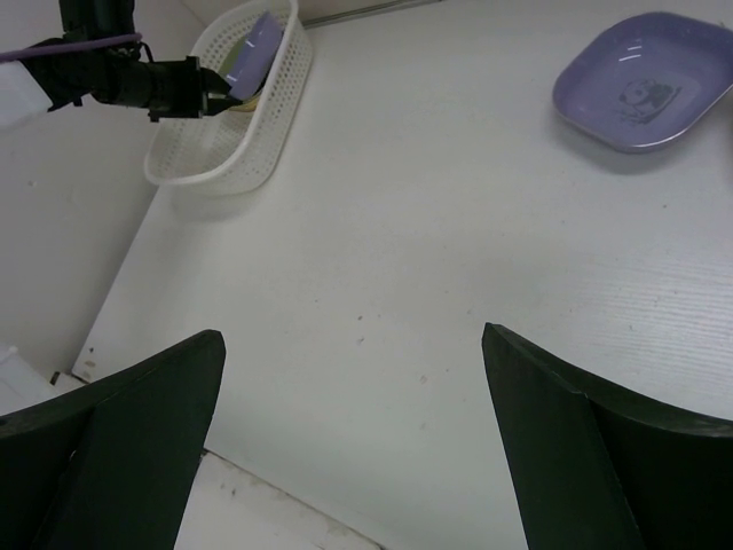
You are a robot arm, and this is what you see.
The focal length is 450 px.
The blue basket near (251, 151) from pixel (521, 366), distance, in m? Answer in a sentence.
I can't tell, because I don't see any blue basket.

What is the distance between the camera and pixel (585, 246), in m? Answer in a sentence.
Along the camera's viewing axis, pixel (585, 246) is 0.430 meters out.

